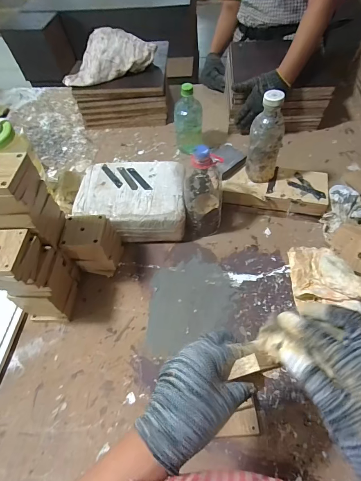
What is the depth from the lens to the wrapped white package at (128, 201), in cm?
74.0
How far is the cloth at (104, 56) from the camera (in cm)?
90.2
